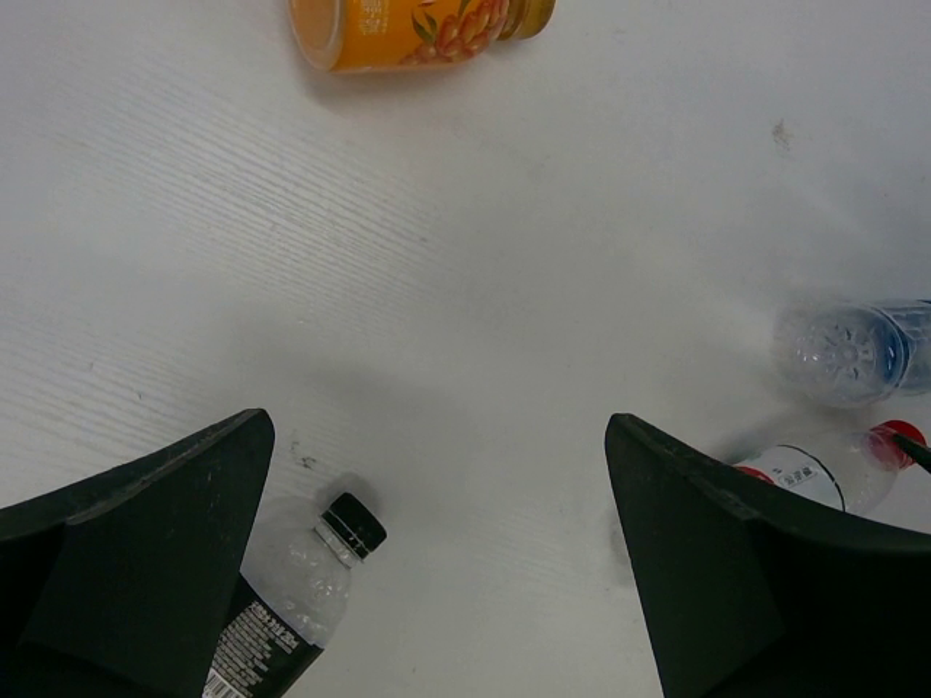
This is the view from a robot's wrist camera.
The orange bottle @ (x=344, y=35) and the black cap @ (x=357, y=527) are 8 in apart.
